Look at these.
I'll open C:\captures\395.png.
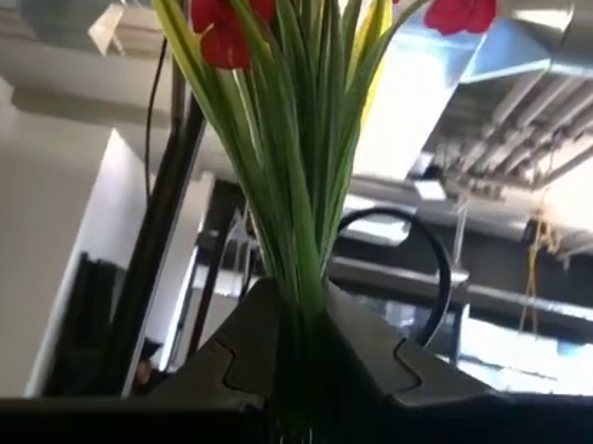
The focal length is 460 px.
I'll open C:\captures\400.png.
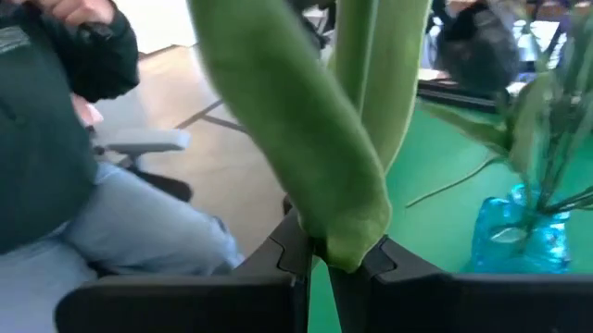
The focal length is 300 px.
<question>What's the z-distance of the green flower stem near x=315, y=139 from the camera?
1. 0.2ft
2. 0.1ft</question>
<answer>1.</answer>
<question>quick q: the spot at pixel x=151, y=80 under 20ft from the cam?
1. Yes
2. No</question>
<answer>1.</answer>
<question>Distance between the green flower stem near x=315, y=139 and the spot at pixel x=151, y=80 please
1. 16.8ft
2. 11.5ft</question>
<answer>2.</answer>
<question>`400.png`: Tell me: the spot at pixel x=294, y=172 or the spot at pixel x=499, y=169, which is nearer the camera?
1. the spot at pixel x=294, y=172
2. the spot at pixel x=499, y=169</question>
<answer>1.</answer>
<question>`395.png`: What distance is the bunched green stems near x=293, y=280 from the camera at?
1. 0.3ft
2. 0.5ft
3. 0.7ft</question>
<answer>1.</answer>
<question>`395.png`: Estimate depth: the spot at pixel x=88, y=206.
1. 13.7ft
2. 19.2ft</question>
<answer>1.</answer>
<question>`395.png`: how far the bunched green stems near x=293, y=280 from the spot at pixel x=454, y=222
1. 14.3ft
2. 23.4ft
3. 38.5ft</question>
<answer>1.</answer>
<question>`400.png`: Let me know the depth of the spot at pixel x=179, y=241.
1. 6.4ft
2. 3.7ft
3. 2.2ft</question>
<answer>3.</answer>
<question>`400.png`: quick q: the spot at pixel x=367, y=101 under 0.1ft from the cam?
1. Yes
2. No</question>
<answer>2.</answer>
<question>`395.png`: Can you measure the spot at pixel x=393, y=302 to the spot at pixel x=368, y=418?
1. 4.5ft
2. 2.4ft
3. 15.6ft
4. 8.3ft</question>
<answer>3.</answer>
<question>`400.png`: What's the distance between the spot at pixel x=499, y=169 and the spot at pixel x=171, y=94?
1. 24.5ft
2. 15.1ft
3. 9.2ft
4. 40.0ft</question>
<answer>3.</answer>
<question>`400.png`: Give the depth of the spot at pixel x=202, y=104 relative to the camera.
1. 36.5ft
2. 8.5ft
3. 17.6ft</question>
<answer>2.</answer>
